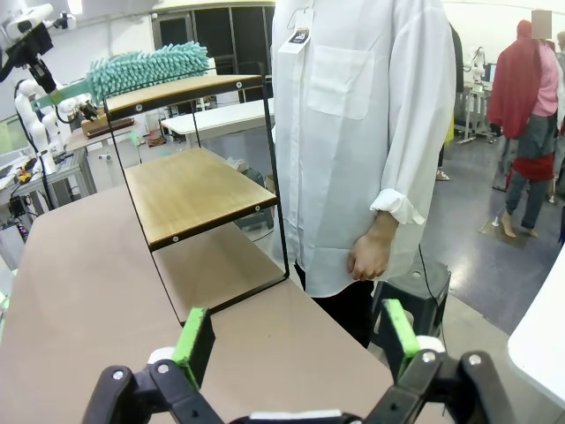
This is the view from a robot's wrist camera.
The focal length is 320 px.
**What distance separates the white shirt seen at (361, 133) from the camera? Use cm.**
57.2 cm.

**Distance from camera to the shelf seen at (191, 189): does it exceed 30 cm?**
Yes.

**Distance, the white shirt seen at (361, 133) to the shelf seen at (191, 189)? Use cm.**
32.9 cm.

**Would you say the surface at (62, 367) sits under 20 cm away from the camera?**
No.

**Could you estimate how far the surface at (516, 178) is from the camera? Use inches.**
67.6 in.

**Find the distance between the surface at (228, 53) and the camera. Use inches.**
231.7 in.

